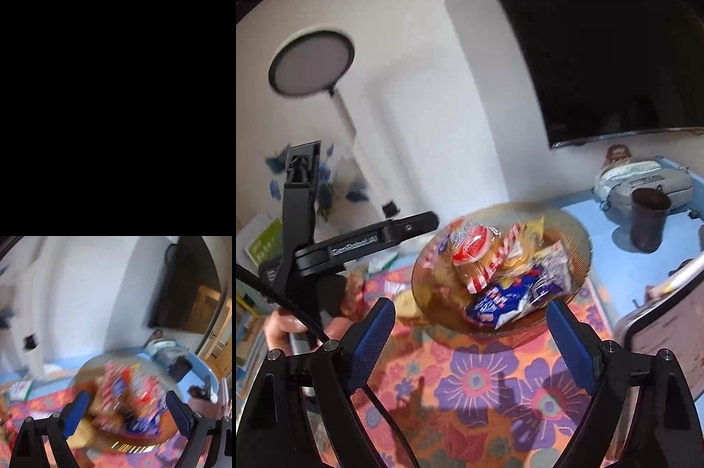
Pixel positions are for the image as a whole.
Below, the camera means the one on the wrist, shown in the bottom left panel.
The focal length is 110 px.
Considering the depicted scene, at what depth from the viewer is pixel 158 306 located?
1.074 feet

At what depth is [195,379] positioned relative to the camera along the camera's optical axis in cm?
45.3

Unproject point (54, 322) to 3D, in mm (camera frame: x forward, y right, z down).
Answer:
(275, -180, -87)

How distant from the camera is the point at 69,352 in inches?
14.37

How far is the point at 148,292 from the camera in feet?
1.232

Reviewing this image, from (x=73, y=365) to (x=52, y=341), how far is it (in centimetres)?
10.8

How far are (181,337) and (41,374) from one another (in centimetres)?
89.8

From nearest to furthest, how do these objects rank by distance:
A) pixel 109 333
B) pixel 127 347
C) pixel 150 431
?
pixel 150 431
pixel 109 333
pixel 127 347

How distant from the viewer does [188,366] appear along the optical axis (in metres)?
0.366

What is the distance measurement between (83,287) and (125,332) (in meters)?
0.254

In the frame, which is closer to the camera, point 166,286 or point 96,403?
point 96,403

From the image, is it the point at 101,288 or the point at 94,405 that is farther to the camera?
the point at 101,288

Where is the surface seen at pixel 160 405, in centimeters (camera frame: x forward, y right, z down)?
(22.4, 10.6, 12.5)

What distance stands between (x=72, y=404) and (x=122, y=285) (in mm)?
353

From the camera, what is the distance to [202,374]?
1.471 ft

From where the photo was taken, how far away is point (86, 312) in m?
0.314

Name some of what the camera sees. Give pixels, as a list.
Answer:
- loose snack [0,414]
- bowl [160,371]

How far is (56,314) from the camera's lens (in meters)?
0.266
